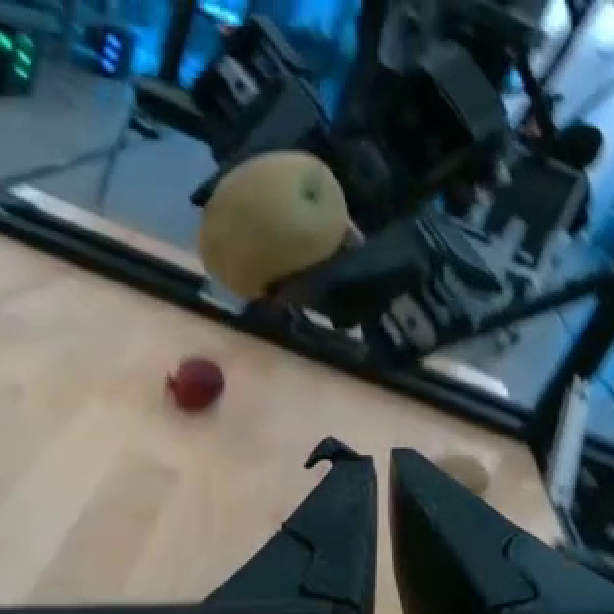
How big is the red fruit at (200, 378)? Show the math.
True size ≈ 5.0 cm
Endpoints: (176, 404), (216, 363)
Size in the image = √((216 − 176)² + (404 − 363)²) = 57 px
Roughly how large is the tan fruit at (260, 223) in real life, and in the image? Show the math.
True size ≈ 6.0 cm
Endpoints: (200, 258), (336, 180)
Size in the image = √((336 − 200)² + (258 − 180)²) = 157 px
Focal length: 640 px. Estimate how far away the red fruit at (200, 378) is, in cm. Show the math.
Distance = focal length × true size / size in the image = 640 × 5.0 / 57 = 56.1 cm
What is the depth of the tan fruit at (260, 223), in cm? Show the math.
Distance = focal length × true size / size in the image = 640 × 6.0 / 157 = 24.5 cm
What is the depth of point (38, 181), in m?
3.291
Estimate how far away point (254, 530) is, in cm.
47.3
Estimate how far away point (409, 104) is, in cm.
28.8
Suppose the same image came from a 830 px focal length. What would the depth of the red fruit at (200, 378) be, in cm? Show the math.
Distance = focal length × true size / size in the image = 830 × 5.0 / 57 = 72.8 cm
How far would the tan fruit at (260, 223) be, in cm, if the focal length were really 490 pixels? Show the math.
Distance = focal length × true size / size in the image = 490 × 6.0 / 157 = 18.7 cm
